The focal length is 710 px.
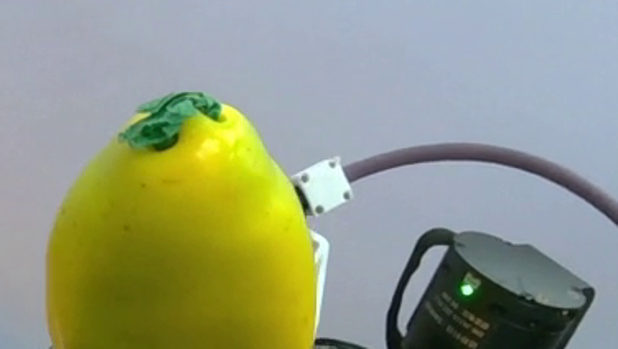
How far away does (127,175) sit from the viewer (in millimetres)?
78

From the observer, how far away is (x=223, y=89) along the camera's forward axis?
77.3 centimetres

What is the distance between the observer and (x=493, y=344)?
0.288 m

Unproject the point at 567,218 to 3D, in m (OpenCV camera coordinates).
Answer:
(0.250, 0.046, 0.747)

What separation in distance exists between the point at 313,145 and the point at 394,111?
0.289 ft

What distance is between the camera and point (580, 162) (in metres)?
0.743

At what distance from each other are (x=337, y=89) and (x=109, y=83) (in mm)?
250

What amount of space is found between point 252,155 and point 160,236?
0.014 m

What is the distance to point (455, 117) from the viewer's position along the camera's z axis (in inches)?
29.52

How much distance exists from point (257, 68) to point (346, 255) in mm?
220

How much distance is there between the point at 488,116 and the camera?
747 millimetres

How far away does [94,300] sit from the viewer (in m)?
0.081

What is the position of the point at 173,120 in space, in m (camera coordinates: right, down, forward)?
(-0.015, -0.006, 0.079)

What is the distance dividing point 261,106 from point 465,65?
8.09 inches

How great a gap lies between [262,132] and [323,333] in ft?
0.758

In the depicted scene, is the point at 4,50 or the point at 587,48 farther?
the point at 4,50

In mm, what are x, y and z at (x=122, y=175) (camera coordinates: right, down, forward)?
(-21, 0, 79)

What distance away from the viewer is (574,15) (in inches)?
28.66

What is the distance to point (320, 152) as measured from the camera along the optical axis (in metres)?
0.769
